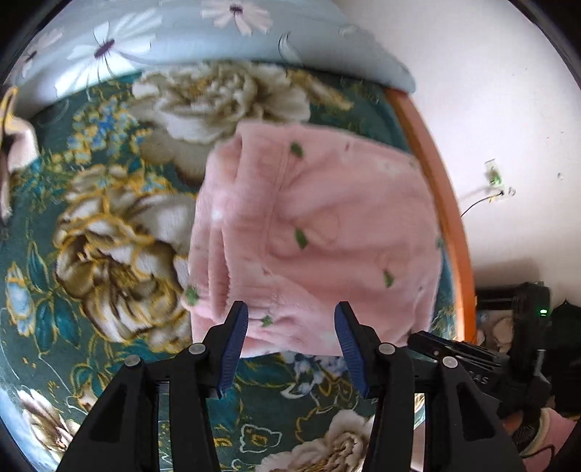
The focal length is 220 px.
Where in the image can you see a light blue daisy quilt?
(164,43)

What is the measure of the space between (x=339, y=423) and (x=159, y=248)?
27.8 centimetres

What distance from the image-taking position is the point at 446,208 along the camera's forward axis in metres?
0.392

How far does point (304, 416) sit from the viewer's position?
7.35 inches

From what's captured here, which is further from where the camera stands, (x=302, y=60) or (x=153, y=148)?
(x=302, y=60)

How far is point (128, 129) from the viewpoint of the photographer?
19.1 cm

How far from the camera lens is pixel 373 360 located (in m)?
0.071

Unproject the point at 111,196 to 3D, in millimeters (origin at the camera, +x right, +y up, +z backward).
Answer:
(-192, 55, -180)

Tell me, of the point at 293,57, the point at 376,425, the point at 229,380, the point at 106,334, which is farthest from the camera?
the point at 293,57

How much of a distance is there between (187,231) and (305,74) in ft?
1.091

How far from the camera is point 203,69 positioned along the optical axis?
0.768ft

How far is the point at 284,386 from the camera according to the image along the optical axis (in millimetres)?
189

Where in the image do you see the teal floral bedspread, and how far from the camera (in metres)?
(109, 236), 0.176 metres

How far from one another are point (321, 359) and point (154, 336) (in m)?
0.172

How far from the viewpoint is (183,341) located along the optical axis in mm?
191

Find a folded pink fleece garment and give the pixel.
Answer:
(320, 236)

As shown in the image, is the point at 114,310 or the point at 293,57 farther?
the point at 293,57

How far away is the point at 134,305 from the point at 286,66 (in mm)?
416

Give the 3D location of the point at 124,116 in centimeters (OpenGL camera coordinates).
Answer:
(-20.9, 16.6, -18.8)

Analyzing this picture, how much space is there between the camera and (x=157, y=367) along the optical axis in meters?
0.066
